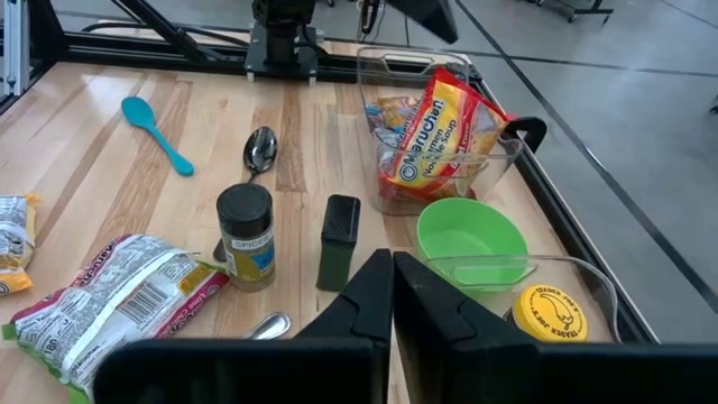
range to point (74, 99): 0.529 m
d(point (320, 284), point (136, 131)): 0.348 m
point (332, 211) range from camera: 0.333 m
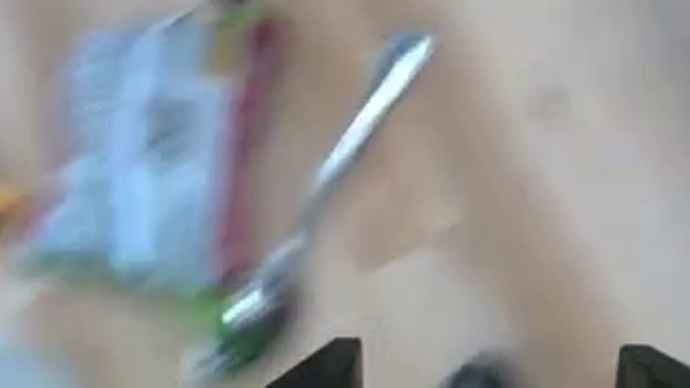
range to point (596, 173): 0.290 m
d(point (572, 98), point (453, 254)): 0.084 m
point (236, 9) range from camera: 0.353 m
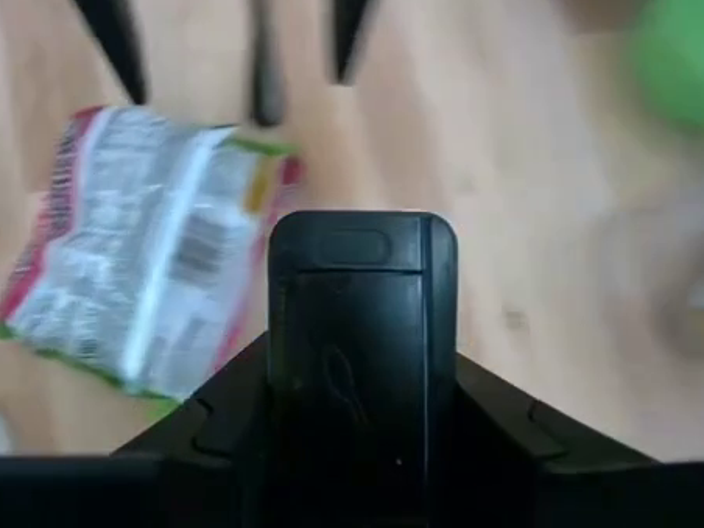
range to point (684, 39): 0.258 m
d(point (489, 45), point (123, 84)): 0.224 m
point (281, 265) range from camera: 0.084 m
